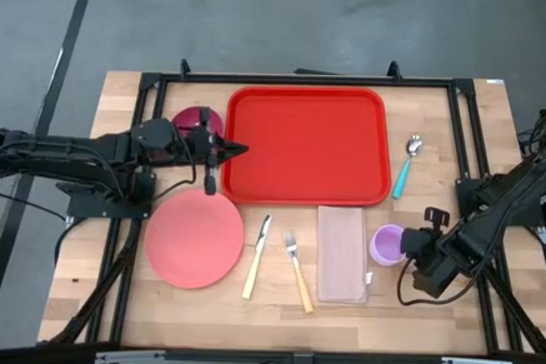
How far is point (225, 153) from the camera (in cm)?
83.3
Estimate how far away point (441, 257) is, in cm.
74.9
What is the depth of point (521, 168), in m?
0.814
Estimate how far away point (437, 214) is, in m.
0.885
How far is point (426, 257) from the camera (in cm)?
82.9
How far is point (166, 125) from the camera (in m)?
0.736
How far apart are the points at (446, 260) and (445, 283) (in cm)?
4.0
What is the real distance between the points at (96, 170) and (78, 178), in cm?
4.4
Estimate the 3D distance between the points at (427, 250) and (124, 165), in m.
0.633
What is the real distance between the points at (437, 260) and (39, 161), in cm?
81.5
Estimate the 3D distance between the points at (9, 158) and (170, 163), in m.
0.283
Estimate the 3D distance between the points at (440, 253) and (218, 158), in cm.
47.5
